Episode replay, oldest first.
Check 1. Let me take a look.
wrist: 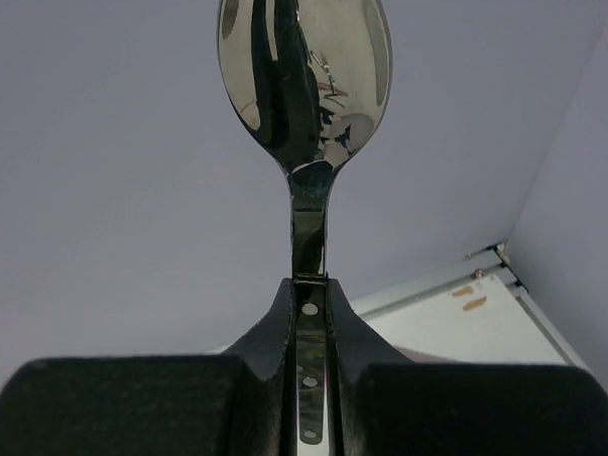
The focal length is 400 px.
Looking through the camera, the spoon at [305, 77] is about ten centimetres away.
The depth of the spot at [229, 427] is four centimetres.
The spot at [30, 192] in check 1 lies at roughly twenty-five centimetres from the camera.
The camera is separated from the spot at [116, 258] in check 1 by thirty-one centimetres.
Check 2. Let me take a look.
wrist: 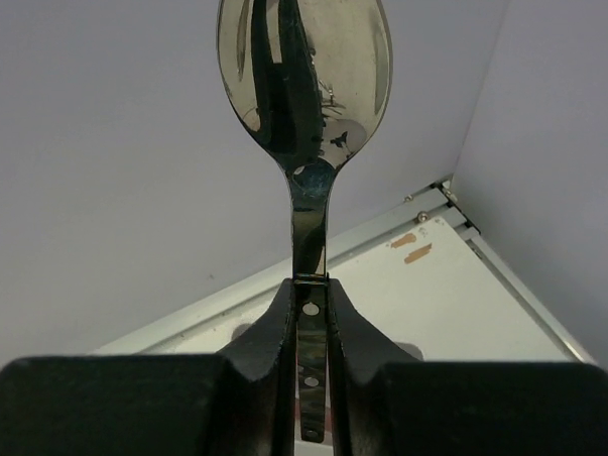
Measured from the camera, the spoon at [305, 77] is ten centimetres away.
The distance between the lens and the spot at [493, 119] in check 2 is thirty-four centimetres.
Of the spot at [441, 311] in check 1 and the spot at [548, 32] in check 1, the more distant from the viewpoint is the spot at [441, 311] in check 1.
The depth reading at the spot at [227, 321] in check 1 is forty-two centimetres.
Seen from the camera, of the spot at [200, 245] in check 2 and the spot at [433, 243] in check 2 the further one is the spot at [433, 243] in check 2.
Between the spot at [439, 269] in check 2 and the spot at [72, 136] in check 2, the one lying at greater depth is the spot at [439, 269] in check 2.
